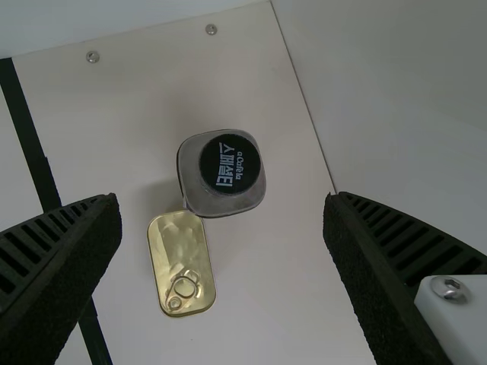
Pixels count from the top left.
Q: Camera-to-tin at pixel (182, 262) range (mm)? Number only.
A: 289
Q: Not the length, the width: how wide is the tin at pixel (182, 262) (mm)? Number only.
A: 54
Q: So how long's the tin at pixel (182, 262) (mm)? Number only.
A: 100
